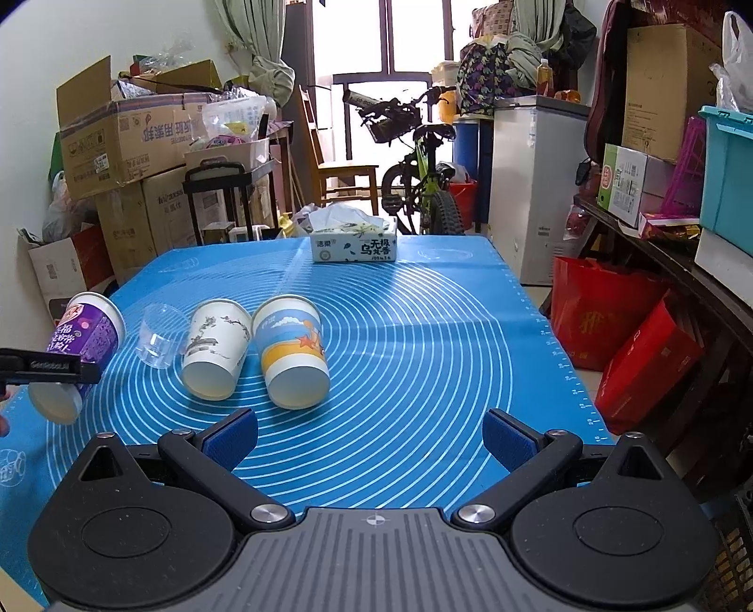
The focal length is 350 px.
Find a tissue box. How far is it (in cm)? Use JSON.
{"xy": [330, 245], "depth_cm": 52.2}
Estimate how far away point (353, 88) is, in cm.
242.8
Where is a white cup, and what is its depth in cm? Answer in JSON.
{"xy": [220, 324], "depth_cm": 29.2}
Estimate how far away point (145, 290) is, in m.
0.493
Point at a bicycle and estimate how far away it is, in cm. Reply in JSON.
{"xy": [424, 181], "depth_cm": 106.0}
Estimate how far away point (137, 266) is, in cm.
83.6
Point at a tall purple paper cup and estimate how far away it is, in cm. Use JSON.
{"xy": [90, 330], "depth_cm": 23.9}
